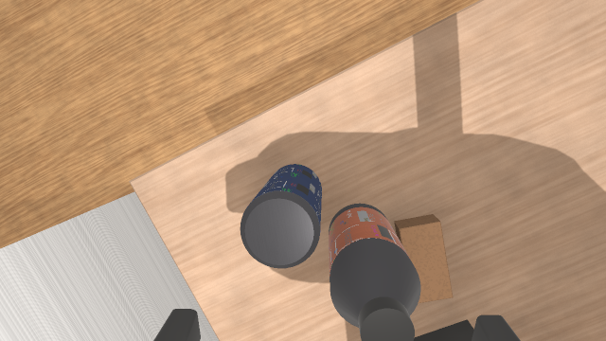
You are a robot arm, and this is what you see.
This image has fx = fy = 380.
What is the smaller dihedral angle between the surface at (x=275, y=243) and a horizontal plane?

approximately 0 degrees

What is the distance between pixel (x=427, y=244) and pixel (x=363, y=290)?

approximately 5.5 in

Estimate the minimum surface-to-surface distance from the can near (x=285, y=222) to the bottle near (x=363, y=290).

approximately 0.8 in

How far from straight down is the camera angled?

approximately 10 degrees

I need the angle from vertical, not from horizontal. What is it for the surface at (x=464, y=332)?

approximately 0 degrees

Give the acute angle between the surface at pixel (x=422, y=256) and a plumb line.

approximately 90 degrees

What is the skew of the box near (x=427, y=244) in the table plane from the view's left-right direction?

approximately 78 degrees

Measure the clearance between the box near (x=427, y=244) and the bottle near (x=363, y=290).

approximately 0.2 in

